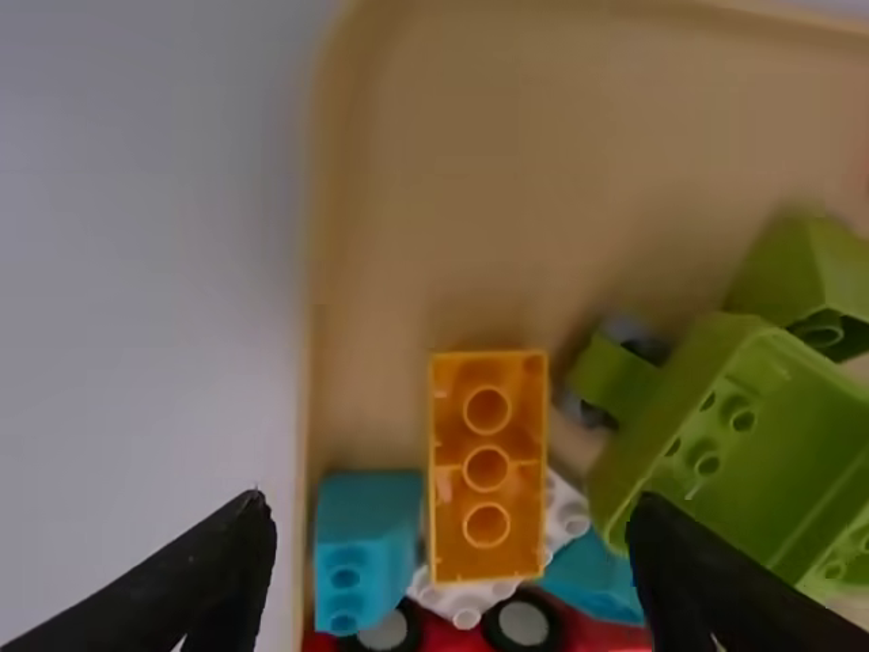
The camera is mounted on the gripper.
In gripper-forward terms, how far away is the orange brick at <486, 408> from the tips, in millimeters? 53 mm
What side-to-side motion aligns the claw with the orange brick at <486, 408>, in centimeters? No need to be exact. 1 cm right
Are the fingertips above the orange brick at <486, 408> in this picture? no
